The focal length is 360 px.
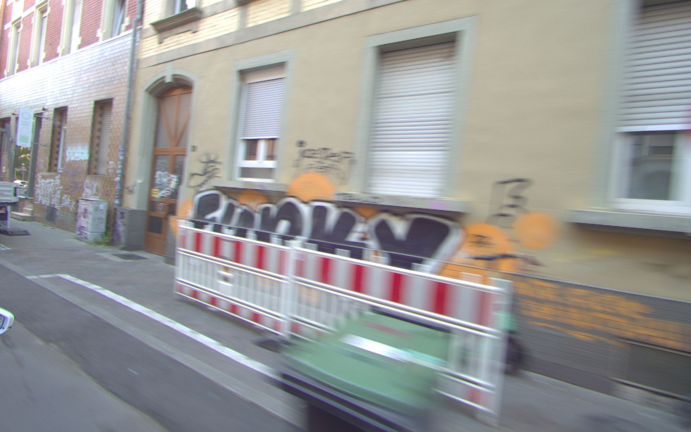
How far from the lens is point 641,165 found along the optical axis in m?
3.88

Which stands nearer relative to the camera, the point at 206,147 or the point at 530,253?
the point at 530,253

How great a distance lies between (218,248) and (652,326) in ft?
14.8

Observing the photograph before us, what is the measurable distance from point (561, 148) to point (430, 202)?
149 cm

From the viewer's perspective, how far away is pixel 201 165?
716cm

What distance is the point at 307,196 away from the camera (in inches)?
222

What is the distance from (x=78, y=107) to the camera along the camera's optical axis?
34.5ft

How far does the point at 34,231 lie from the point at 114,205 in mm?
3055

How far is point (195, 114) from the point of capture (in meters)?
7.33

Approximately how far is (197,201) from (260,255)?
395cm

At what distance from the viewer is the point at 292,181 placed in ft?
19.1

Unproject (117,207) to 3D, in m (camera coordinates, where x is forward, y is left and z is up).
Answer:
(8.80, 5.69, 0.44)

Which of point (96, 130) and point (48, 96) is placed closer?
point (96, 130)

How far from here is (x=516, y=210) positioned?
3992 millimetres

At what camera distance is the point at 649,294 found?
334 cm

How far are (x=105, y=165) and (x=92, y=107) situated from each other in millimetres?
1628

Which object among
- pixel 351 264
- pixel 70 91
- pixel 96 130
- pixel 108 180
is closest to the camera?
pixel 351 264

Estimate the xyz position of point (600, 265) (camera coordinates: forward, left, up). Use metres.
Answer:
(3.56, -2.55, -0.38)

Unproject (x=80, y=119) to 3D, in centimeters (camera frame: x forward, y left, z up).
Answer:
(1039, 779, 300)

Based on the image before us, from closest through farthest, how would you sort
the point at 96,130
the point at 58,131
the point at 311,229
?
the point at 311,229, the point at 96,130, the point at 58,131

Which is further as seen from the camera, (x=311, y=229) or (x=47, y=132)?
(x=47, y=132)

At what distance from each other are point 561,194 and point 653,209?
0.84 metres

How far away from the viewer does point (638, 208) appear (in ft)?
11.9
